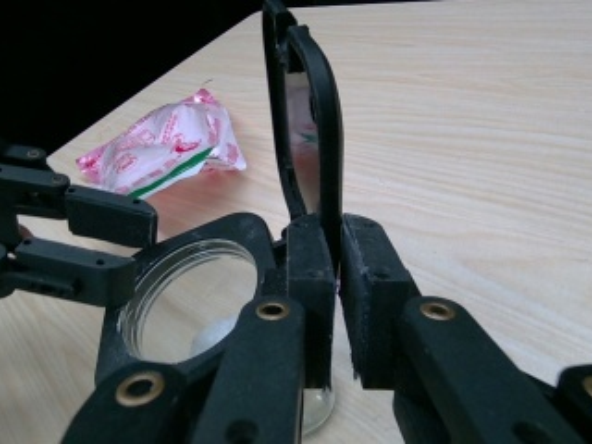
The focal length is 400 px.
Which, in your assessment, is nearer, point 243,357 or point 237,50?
point 243,357

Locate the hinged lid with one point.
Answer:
(302, 119)

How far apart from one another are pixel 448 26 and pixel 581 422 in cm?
46.4

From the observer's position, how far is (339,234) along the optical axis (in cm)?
10.0

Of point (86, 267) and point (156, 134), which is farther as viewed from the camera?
point (156, 134)

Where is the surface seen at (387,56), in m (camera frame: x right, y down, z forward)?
(0.096, -0.174, 0.422)

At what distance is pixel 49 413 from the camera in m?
0.235

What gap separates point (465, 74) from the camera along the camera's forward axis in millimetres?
354

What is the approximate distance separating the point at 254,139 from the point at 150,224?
22.3 cm

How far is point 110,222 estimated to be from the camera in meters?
0.177

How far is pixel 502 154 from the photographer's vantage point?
27.3 cm

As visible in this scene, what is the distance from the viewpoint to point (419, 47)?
0.416 m

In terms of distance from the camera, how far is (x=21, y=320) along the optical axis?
0.982ft

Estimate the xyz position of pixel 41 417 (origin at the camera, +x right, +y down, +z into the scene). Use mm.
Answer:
(-150, 115, 235)

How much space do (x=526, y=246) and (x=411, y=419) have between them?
0.607ft

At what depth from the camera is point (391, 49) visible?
43.2 centimetres

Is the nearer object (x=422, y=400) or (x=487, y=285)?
(x=422, y=400)

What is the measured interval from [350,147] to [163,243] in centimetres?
19.6
